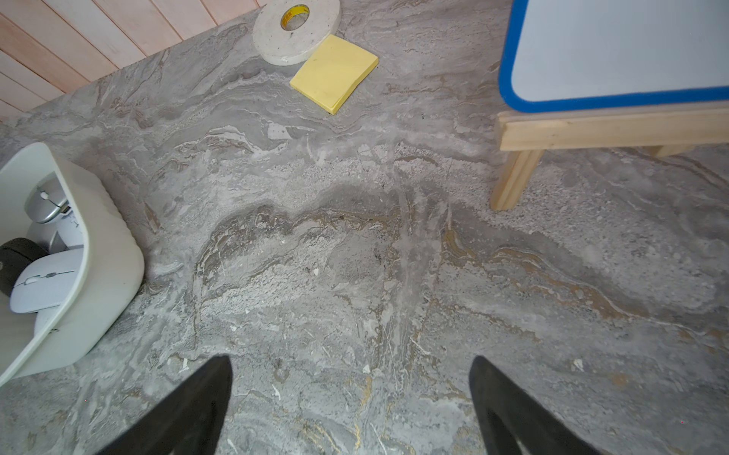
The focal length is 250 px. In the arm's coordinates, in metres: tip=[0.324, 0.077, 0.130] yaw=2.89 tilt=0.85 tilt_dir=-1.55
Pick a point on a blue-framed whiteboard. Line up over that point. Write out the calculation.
Blue-framed whiteboard: pixel (590, 54)
Going straight down, the gripper lands at: (394, 344)
Offset right in the image: about 0.112 m
Offset up in the image: about 0.127 m
Image right, in the arm's axes = (cos(yaw), sin(yaw)) = (cos(2.89), sin(2.89)) = (-0.969, 0.249)
Image up, in the arm's axes = (-sin(yaw), cos(yaw)) = (-0.249, -0.969)
Move = offset right * image right + offset up * image up = 0.112 * (-0.969, 0.249) + 0.127 * (-0.249, -0.969) = (-0.140, -0.095) m
Target = tip + move = (0.324, 0.077) + (-0.140, -0.095) = (0.184, -0.018) m
Length of the move = sqrt((-0.140)^2 + (-0.095)^2) = 0.169 m
Lined up before the move (within 0.02 m)? 0.169 >= 0.02, so no
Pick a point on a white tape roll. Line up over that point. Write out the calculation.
White tape roll: pixel (287, 40)
Going straight down, the gripper lands at: (394, 344)
Offset right in the image: about -0.122 m
Offset up in the image: about 0.340 m
Image right, in the arm's axes = (cos(yaw), sin(yaw)) = (cos(2.89), sin(2.89)) = (-0.969, 0.249)
Image up, in the arm's axes = (-sin(yaw), cos(yaw)) = (-0.249, -0.969)
Move = offset right * image right + offset up * image up = -0.122 * (-0.969, 0.249) + 0.340 * (-0.249, -0.969) = (0.034, -0.360) m
Target = tip + move = (0.324, 0.077) + (0.034, -0.360) = (0.358, -0.283) m
Length of the move = sqrt(0.034^2 + (-0.360)^2) = 0.362 m
Lined up before the move (within 0.02 m)? 0.362 >= 0.02, so no
